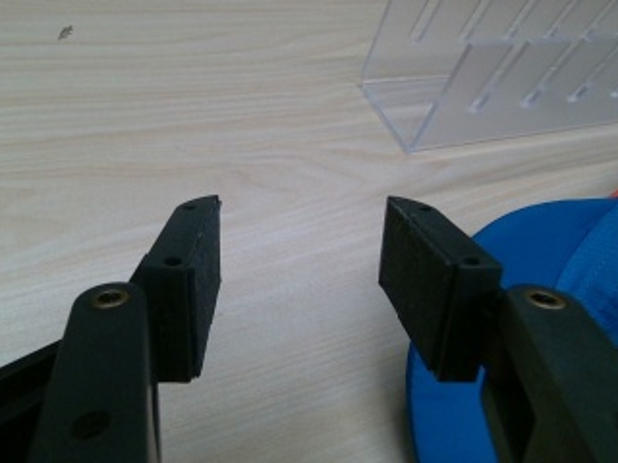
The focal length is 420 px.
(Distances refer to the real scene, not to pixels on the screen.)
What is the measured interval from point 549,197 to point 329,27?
188 mm

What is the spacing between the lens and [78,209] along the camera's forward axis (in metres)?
0.173

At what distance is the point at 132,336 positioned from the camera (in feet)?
0.207

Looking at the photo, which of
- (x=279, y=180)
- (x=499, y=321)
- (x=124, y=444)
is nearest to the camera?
(x=124, y=444)

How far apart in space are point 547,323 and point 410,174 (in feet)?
0.568

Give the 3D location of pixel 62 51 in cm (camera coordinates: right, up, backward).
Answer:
(-14.2, 10.5, -23.0)

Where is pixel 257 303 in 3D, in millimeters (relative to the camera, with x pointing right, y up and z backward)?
(-21, -29, -169)

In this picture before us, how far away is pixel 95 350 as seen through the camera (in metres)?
0.060

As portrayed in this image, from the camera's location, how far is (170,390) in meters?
0.142

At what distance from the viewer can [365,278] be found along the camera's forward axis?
18.9 centimetres

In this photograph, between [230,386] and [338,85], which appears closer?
[230,386]

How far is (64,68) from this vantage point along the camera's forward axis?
0.222 metres

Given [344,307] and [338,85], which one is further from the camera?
[338,85]

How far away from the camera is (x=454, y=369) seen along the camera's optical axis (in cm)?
8.6

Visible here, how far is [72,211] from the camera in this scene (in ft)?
0.565

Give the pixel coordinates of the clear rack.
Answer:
[543,66]

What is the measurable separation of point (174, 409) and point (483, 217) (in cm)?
17.8

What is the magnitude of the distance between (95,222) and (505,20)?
0.276m
